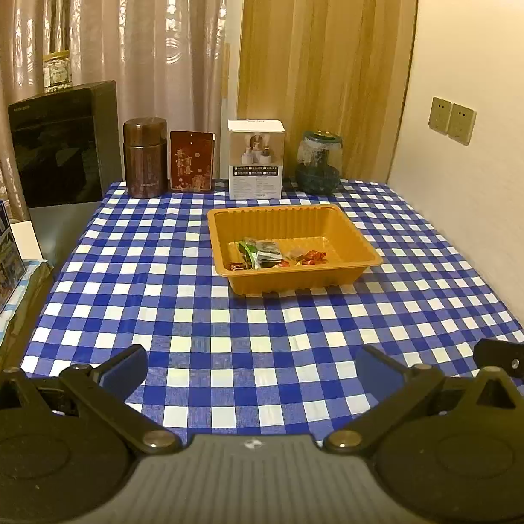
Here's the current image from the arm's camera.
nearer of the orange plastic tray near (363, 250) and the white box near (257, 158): orange plastic tray
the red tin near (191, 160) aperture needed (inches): 4
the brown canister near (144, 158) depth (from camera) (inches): 28
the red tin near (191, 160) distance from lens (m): 0.76
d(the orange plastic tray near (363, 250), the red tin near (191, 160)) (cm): 47
